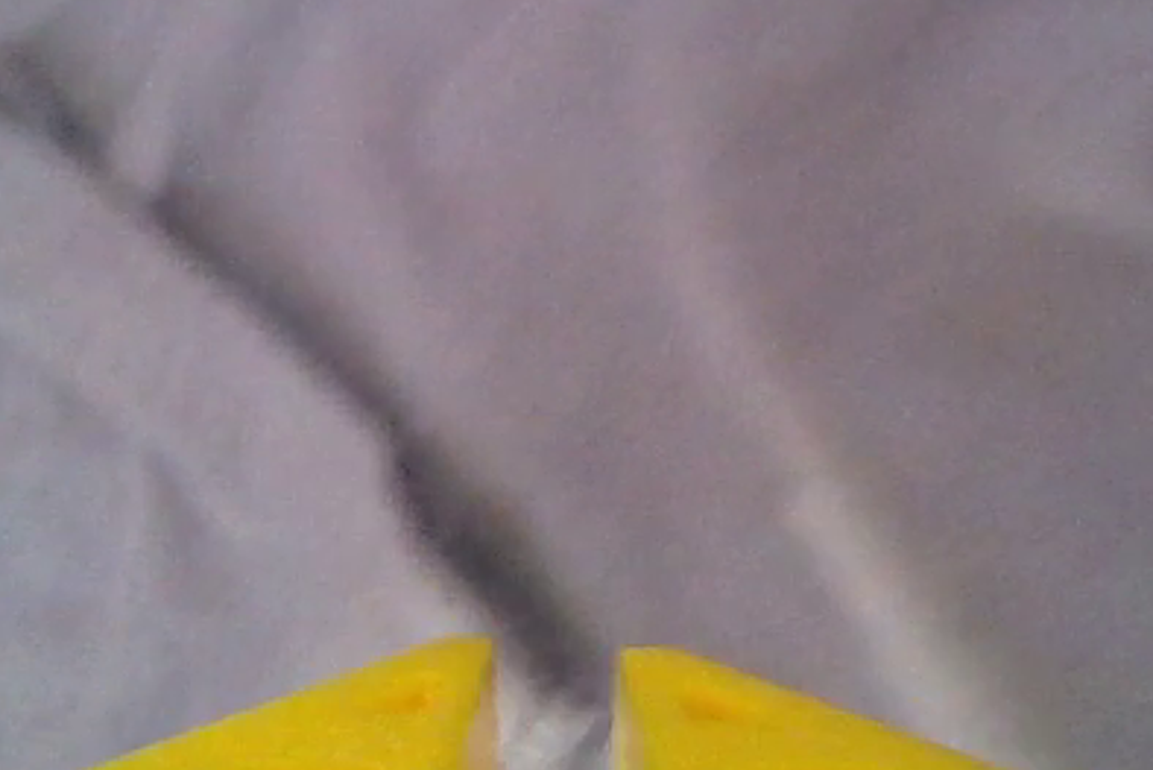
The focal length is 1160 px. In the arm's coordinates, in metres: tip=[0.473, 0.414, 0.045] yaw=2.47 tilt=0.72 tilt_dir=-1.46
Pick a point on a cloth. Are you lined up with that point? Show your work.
Cloth: pixel (735, 106)
Going straight down, the gripper lands at: (686, 633)
Error right in the picture ≈ 0.007 m
Error up in the picture ≈ 0.051 m
Picture right, in the arm's axes = (cos(yaw), sin(yaw)) = (cos(2.47), sin(2.47)) = (-0.783, 0.622)
Picture up, in the arm's axes = (-sin(yaw), cos(yaw)) = (-0.622, -0.783)
Move = error right · picture right + error up · picture up = 0.007 · (-0.783, 0.622) + 0.051 · (-0.622, -0.783) = (-0.037, -0.036) m
New position = tip + move = (0.473, 0.414) + (-0.037, -0.036) = (0.436, 0.378) m
Distance to move = √((-0.037)² + (-0.036)²) = 0.052 m
Lined up (within 0.02 m)? 0.052 ≥ 0.02, so no
